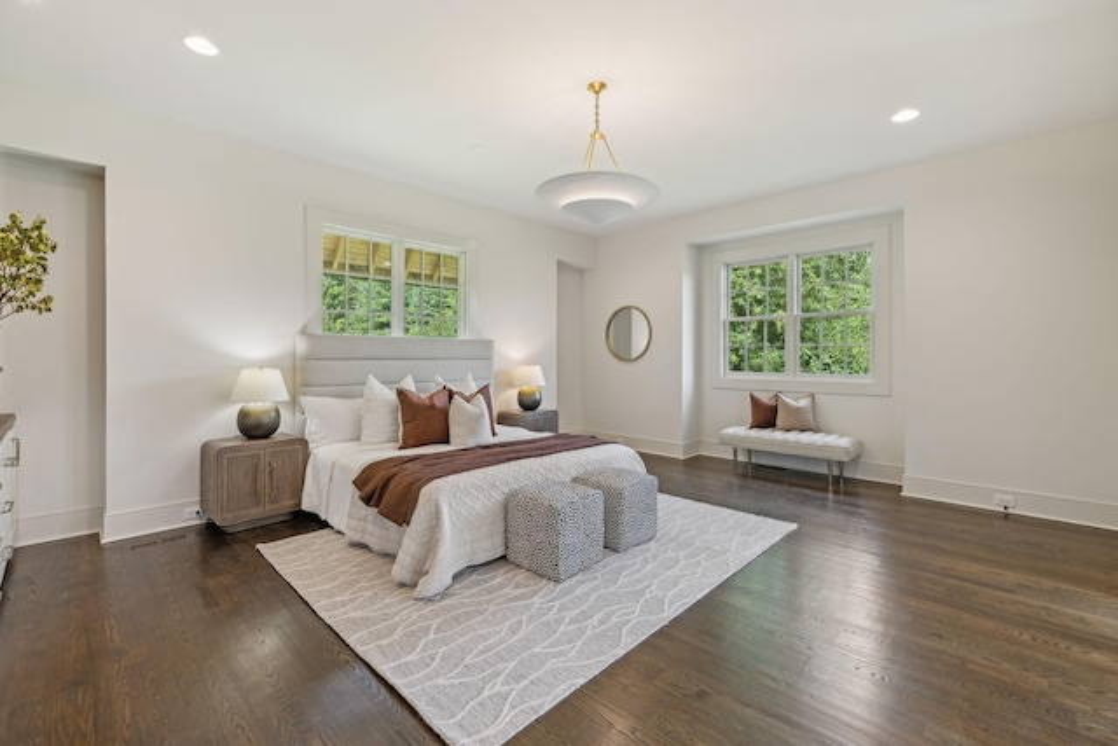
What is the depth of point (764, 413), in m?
5.555
